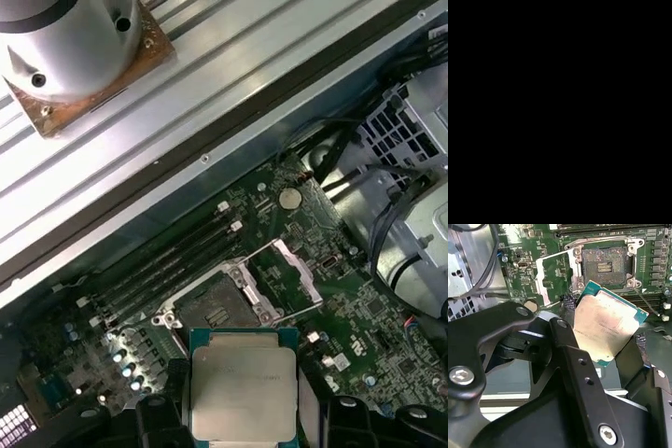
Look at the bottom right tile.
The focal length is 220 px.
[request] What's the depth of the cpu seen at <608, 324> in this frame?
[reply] 14 centimetres
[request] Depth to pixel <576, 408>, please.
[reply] 7 centimetres
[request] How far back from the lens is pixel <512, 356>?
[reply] 10 centimetres
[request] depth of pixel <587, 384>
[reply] 8 centimetres
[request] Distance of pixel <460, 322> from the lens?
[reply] 8 centimetres
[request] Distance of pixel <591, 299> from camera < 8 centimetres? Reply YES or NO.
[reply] NO
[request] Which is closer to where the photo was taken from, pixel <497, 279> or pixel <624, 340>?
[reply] pixel <624, 340>
